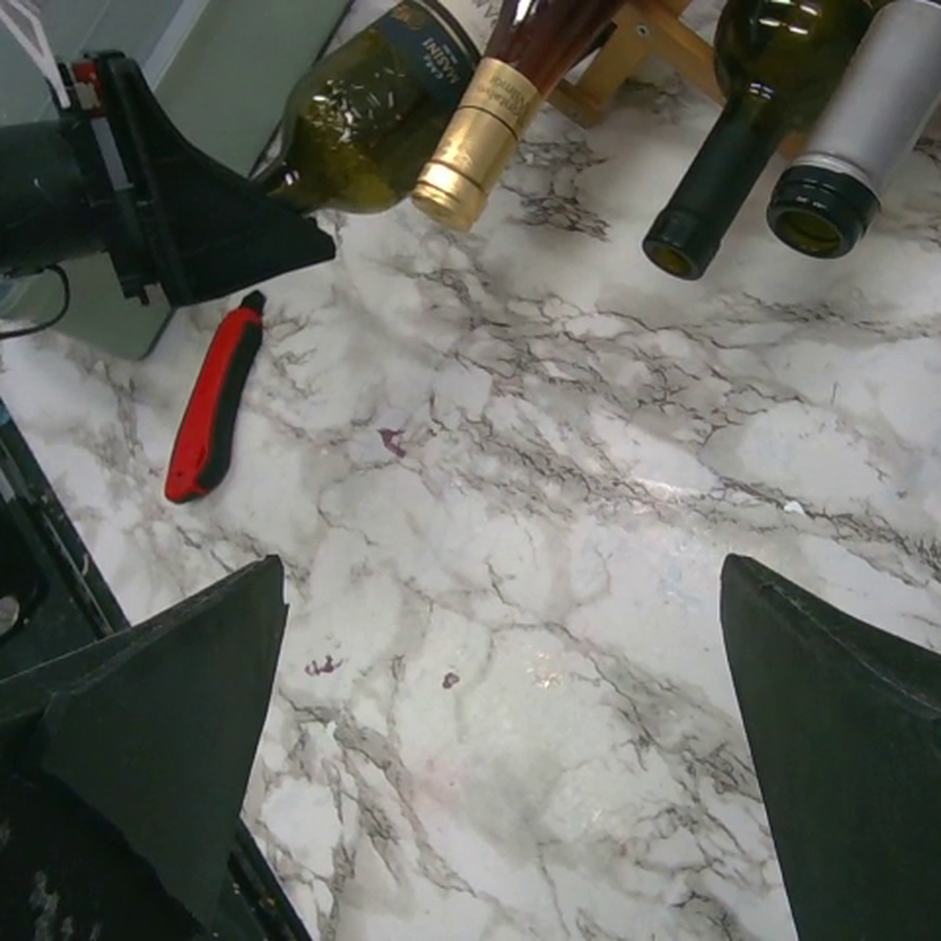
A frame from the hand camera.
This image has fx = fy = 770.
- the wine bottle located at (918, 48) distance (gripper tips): 188 millimeters
